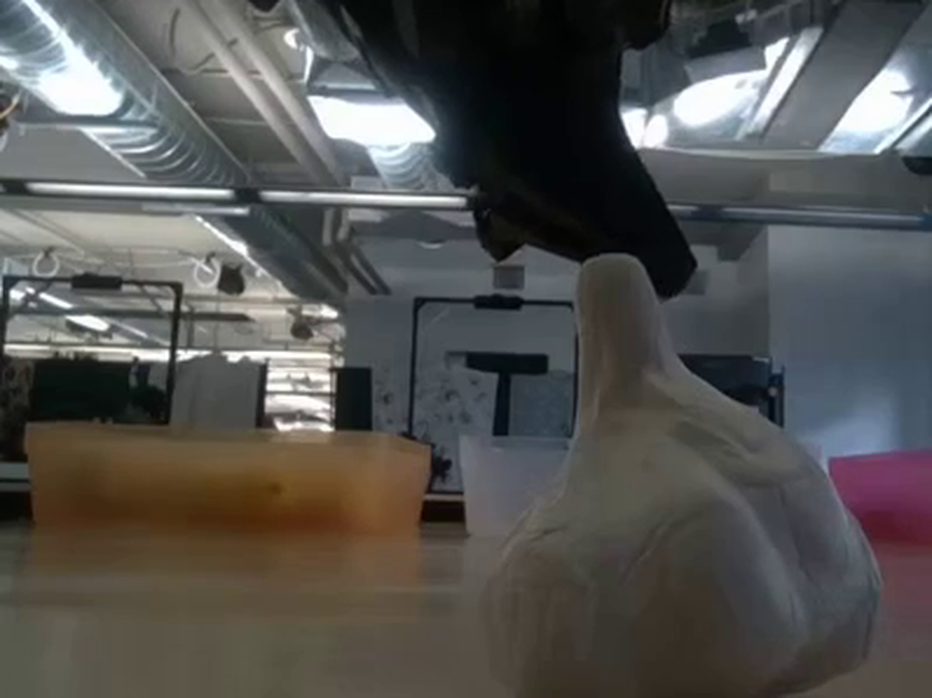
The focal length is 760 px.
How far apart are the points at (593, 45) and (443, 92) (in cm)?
5.2
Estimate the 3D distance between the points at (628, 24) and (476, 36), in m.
0.074
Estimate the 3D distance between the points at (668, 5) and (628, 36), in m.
0.019
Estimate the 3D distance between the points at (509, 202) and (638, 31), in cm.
8.9
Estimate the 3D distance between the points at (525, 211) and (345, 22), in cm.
9.3
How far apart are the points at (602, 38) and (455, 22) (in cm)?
6.5
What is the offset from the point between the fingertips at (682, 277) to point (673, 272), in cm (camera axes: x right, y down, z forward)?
-0.5, 0.0, -1.0
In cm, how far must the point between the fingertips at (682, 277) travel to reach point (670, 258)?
1.3
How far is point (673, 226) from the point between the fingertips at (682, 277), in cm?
2.0
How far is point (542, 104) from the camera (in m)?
0.235
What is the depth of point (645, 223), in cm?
25.5
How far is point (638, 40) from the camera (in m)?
0.306
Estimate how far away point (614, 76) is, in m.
0.247
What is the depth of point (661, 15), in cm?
29.8
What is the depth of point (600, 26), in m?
0.291
